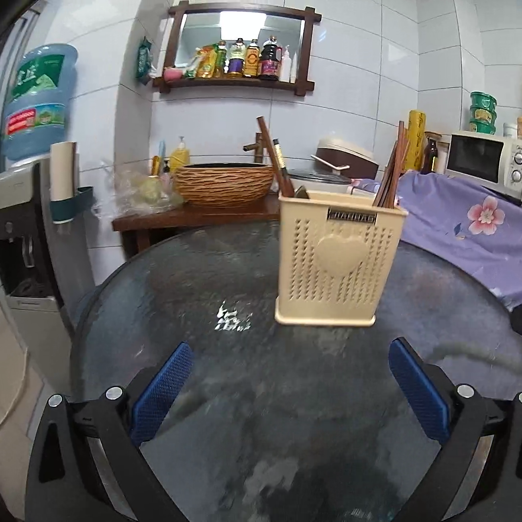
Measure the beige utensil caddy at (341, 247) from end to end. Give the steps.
Physical size ≈ 17.0 cm
Edge pixels: (339, 325), (343, 194)
Size in pixels = √((343 - 339)² + (325 - 194)²) = 131 px
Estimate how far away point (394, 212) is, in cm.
24.1
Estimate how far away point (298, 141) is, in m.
1.127
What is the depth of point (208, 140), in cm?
101.7
